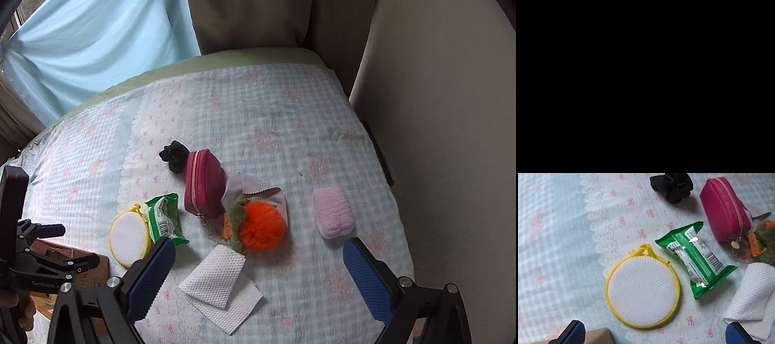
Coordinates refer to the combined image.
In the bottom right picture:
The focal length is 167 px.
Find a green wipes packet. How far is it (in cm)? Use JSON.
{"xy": [695, 259], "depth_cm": 22.2}
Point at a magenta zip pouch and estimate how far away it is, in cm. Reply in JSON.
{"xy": [724, 209], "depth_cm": 21.4}
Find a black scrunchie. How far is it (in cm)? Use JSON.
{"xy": [672, 185], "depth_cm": 24.2}
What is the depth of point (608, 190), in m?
0.277
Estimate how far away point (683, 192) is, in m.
0.246
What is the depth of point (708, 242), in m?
0.273
